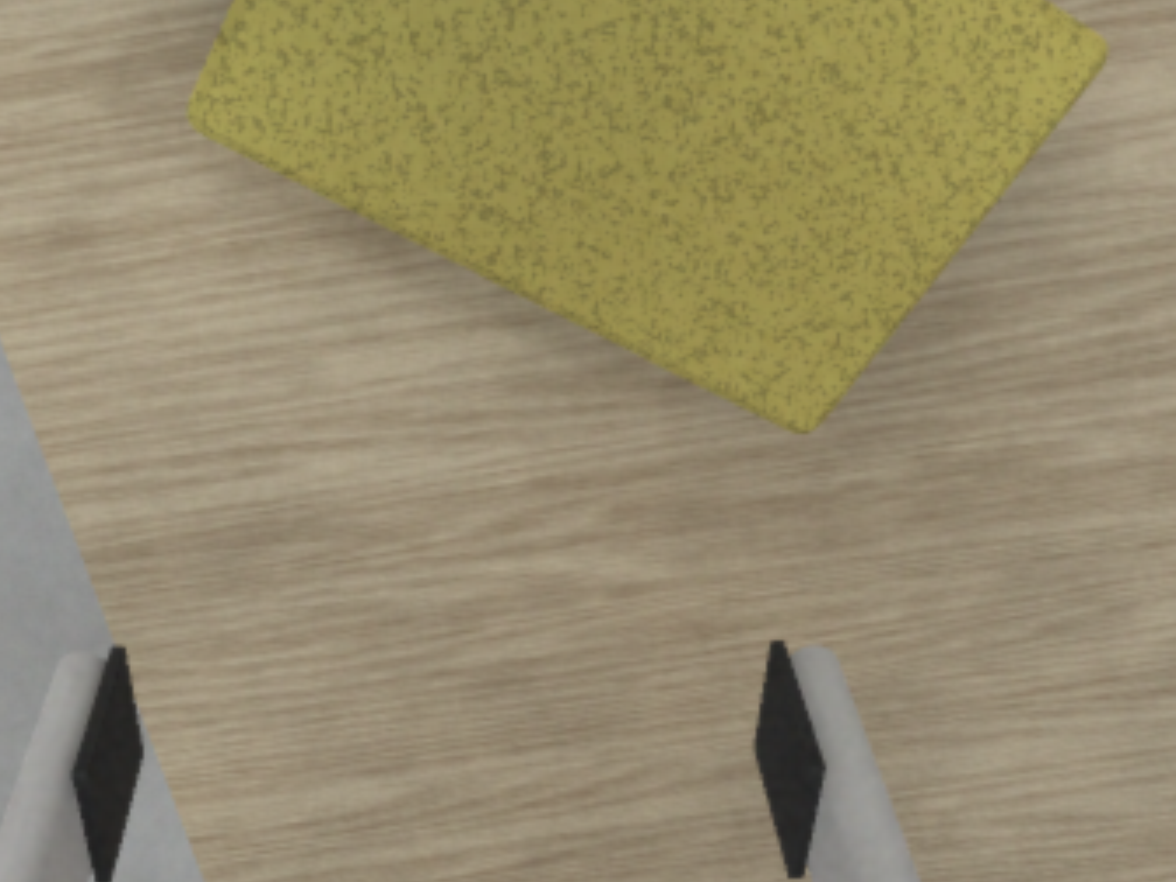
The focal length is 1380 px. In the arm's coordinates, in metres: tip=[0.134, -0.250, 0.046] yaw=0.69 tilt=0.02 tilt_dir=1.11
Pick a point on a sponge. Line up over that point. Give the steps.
Sponge: pixel (628, 43)
Going straight down, the gripper lands at: (432, 229)
Offset right in the image ≈ 0.025 m
Offset up in the image ≈ 0.039 m
Image right, in the arm's axes = (cos(yaw), sin(yaw)) = (cos(0.69), sin(0.69)) = (0.771, 0.637)
Image up, in the arm's axes = (-sin(yaw), cos(yaw)) = (-0.637, 0.771)
Move = offset right · image right + offset up · image up = 0.025 · (0.771, 0.637) + 0.039 · (-0.637, 0.771) = (-0.006, 0.046) m
Goal = tip + move = (0.134, -0.250) + (-0.006, 0.046) = (0.128, -0.204) m
Distance to move = √((-0.006)² + 0.046²) = 0.046 m
Lined up to begin with (within 0.02 m)? 0.046 ≥ 0.02, so no
